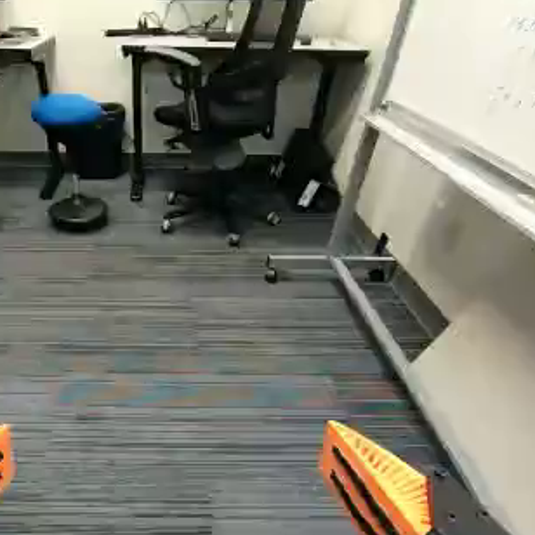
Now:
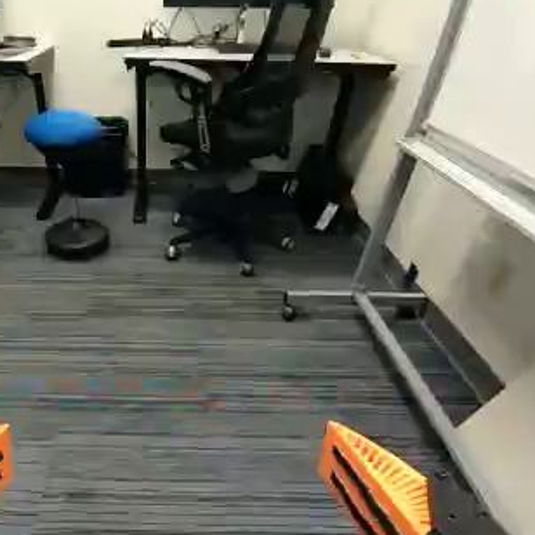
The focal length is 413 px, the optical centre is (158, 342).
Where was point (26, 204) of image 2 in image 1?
[30, 185]
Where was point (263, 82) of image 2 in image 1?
[247, 67]
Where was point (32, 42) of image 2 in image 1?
[34, 32]
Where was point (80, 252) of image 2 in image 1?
[82, 226]
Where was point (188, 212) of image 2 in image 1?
[182, 192]
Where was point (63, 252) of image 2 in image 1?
[66, 226]
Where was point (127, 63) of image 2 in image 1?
[124, 51]
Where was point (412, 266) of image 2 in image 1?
[383, 235]
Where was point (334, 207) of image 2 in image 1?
[316, 184]
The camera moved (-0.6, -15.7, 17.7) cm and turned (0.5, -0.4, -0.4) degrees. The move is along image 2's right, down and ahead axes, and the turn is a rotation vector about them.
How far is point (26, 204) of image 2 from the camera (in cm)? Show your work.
Match in image 1: (30, 185)
Lens distortion: small
With the camera's turn undone = (30, 185) rotated by (-0.5, 0.4, 0.4) degrees = (35, 189)
Disparity in y = 189 - 204 = -15 px
Pixels from centre = 189 - 342 = -153 px
Depth = (focal length * move down - pixels from centre * move ahead) / disparity = (413 * (-15.7) - (-153) * 17.7) / (-15) = (-6484.1 - (-2708.1)) / (-15) = -3776 / (-15) = 251.7 cm
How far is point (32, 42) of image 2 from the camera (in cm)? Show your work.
Match in image 1: (34, 32)
Lens distortion: small
With the camera's turn undone = (34, 32) rotated by (-0.5, 0.4, 0.4) degrees = (40, 37)
Disparity in x = 40 - 32 = 8 px, too small to triangulate
Depth ~ 215.7 cm
